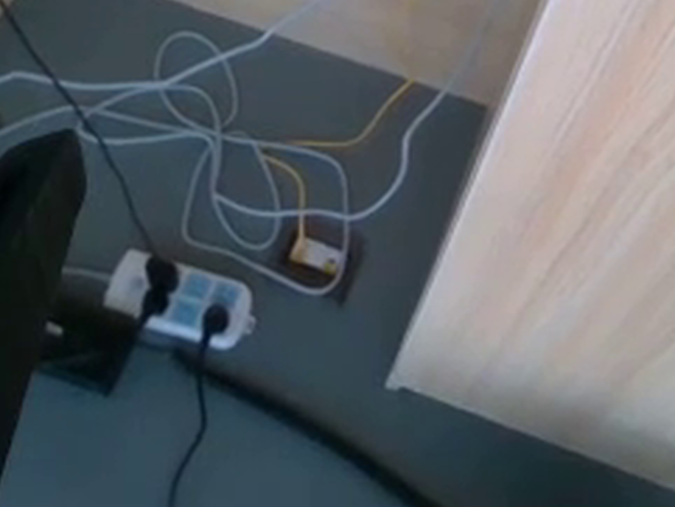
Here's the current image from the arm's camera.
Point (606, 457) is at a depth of 105 cm.
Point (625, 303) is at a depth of 77 cm.
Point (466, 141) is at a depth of 126 cm.
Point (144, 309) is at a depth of 110 cm.
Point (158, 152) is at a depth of 120 cm.
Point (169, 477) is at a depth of 105 cm.
